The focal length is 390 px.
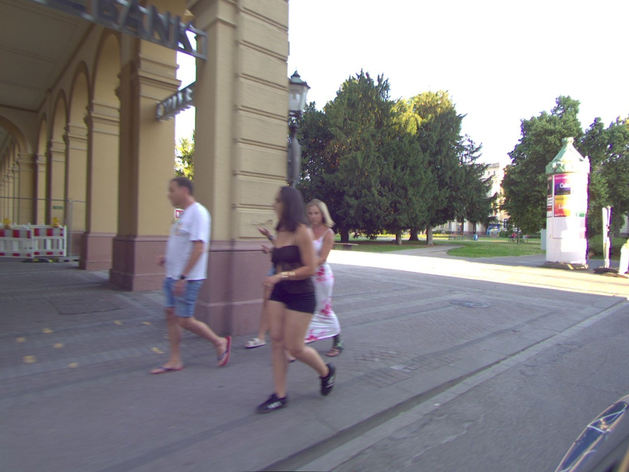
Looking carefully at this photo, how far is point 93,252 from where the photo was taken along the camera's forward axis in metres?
10.4

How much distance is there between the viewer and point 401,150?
31732mm

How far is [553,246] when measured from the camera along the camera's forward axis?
17.2m

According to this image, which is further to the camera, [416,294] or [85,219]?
[85,219]

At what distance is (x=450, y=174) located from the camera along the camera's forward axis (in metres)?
34.8

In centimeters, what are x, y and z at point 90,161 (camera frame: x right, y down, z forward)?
(-623, -199, 1043)

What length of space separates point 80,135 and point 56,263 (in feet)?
14.4

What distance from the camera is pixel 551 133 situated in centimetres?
3305

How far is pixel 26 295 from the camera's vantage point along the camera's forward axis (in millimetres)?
6542

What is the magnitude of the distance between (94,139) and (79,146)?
3227 millimetres

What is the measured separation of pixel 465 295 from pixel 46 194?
52.2 feet

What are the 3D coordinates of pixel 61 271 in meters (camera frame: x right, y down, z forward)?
(-6.47, 0.86, 9.55)

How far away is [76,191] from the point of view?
12883 millimetres

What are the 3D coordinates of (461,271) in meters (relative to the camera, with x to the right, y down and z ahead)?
(4.90, 1.15, 13.48)

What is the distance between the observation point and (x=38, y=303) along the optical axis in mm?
5962

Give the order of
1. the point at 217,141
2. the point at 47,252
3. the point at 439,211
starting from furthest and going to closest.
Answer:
the point at 439,211 > the point at 47,252 > the point at 217,141

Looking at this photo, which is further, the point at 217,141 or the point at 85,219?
the point at 85,219

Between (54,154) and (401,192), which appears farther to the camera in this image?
(401,192)

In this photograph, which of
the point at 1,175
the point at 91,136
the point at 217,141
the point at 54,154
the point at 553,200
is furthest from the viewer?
the point at 1,175

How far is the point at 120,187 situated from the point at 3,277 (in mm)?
3315

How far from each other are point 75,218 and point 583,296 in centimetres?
1486

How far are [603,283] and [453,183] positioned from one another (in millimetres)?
24442

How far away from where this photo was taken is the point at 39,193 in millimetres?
17903
